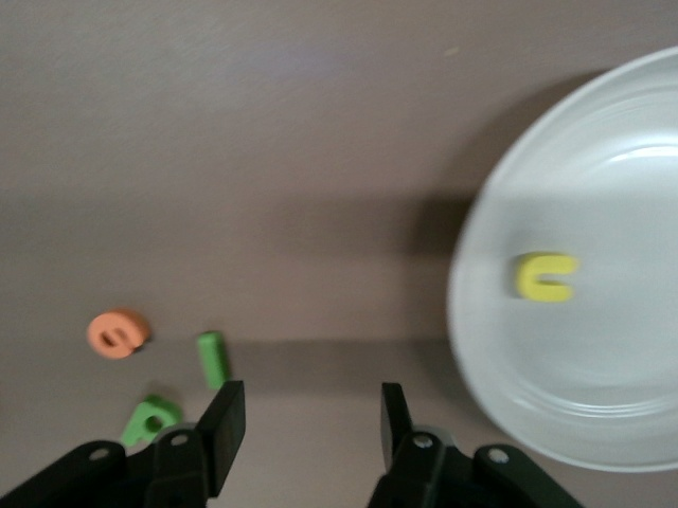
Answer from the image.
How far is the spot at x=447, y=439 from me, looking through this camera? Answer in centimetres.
About 11.1 cm from the camera.
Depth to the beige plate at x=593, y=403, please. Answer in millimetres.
Roughly 219 mm.
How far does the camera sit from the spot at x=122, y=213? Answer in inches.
I'd say 7.9 in.
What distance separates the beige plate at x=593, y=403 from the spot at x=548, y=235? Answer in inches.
It's about 3.9 in.
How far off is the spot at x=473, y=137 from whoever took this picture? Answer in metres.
About 0.188 m from the camera.
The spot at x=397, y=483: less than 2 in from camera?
no
